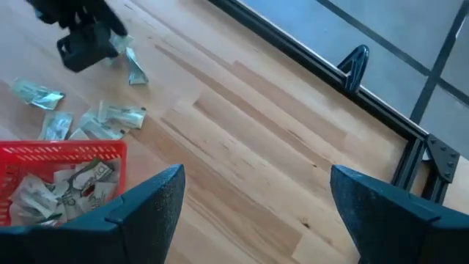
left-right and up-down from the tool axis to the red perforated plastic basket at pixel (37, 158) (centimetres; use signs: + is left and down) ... (25.8, 7.5)
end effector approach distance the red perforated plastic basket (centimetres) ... 16.3
